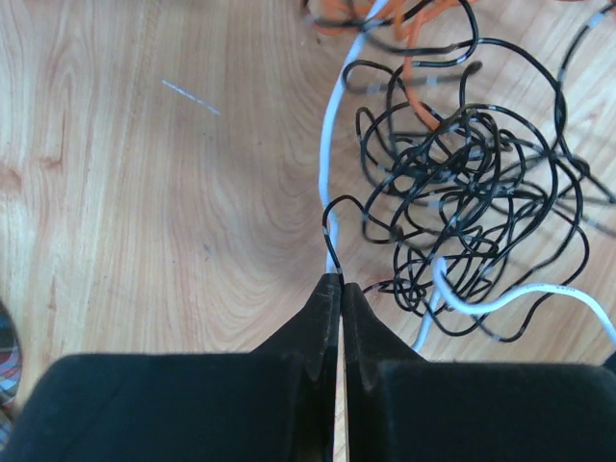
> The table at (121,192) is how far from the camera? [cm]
17.5 cm
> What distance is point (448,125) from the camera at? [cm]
13.9 cm
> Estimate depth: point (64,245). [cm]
19.2 cm
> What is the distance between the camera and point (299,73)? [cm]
14.4 cm
